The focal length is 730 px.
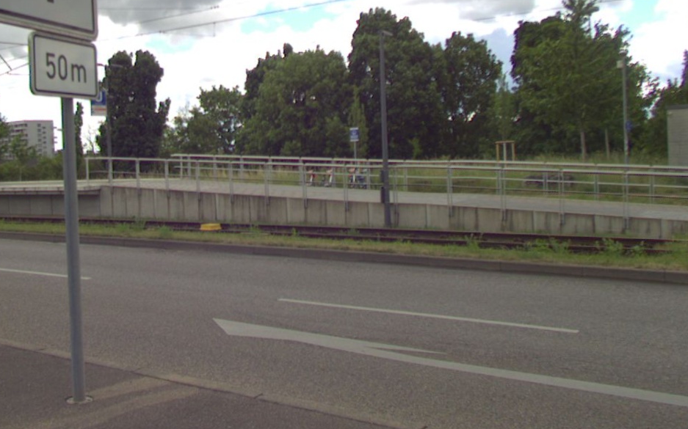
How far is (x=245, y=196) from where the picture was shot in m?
20.5

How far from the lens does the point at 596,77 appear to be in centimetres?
3264

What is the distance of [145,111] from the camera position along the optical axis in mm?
55210

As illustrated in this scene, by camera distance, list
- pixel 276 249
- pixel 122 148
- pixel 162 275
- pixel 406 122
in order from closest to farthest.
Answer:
pixel 162 275
pixel 276 249
pixel 406 122
pixel 122 148

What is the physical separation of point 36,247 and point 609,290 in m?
10.1

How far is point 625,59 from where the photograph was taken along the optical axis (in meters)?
32.3

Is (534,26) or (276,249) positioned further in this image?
(534,26)

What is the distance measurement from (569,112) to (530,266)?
25.0m

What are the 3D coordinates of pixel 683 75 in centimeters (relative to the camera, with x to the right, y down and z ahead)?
(1965, -817, 4754)

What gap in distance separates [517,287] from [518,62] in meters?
36.9

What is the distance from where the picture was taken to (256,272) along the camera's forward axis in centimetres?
1039

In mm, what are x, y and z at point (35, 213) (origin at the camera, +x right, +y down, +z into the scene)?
(-10933, 32, 24707)

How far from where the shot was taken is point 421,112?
145 feet

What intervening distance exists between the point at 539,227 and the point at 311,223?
5592mm

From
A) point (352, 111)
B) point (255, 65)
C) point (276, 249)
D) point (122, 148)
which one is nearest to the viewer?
point (276, 249)

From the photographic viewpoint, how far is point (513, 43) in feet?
153

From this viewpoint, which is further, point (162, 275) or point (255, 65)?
point (255, 65)

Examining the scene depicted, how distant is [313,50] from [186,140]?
40.7 ft

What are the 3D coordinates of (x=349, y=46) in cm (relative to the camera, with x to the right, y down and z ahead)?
(32, -1063, 4803)

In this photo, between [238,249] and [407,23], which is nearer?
[238,249]

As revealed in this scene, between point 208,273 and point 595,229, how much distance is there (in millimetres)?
9500

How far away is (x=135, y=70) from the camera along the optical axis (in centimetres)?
5516

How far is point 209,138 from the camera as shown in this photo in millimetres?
42802
